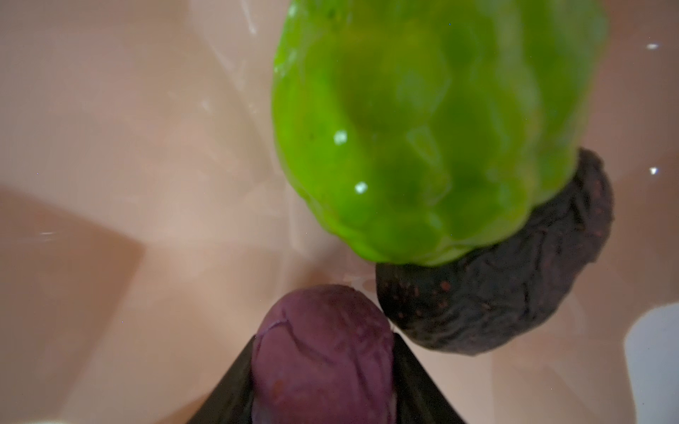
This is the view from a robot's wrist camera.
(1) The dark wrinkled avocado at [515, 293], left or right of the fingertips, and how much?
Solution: Roughly 5.7 cm right for the dark wrinkled avocado at [515, 293].
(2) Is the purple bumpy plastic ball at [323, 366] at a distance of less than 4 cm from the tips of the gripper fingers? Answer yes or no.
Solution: yes
